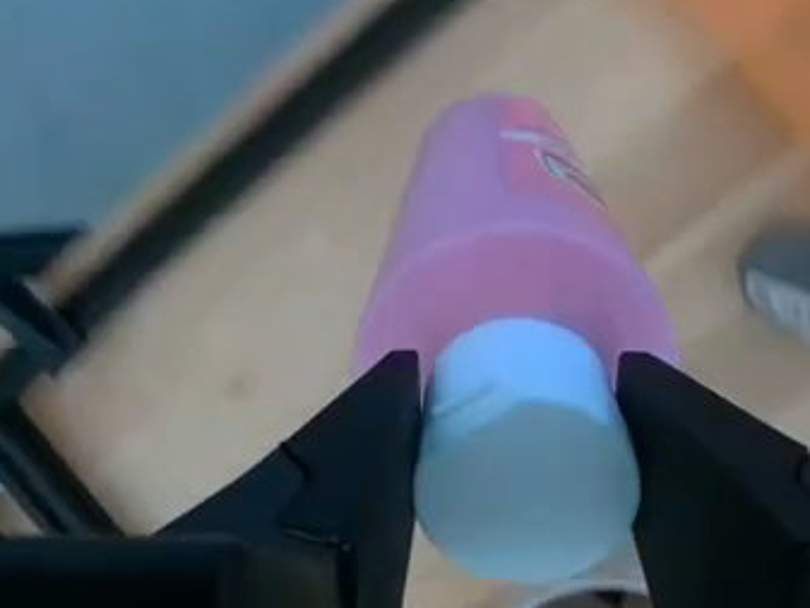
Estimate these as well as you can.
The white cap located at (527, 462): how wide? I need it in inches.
About 1.0 in across.
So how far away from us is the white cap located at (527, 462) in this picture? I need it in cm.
That's 8.9 cm.
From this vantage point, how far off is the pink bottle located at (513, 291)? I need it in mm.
That's 114 mm.
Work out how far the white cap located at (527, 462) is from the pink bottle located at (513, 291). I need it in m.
Close to 0.031 m.
